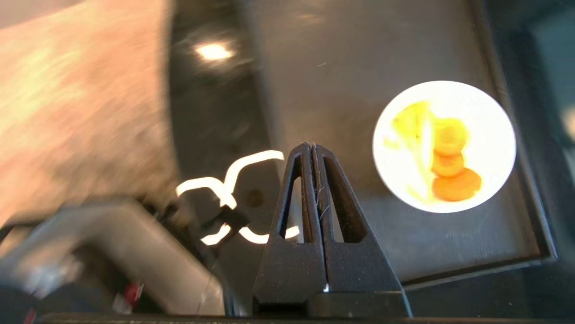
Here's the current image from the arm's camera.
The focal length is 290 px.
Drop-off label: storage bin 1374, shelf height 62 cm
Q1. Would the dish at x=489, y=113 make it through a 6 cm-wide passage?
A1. no

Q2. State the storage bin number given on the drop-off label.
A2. The storage bin number is 1374.

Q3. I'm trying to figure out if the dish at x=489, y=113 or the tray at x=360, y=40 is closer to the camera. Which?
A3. the dish

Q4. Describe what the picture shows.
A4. A dark gripper points toward a dark tray holding a round white dish with orange and yellow pieces on it, with curved white strips to the left and a blurry background.

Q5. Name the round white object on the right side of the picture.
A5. A plate or shallow bowl

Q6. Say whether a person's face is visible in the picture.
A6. No, there isn't one.

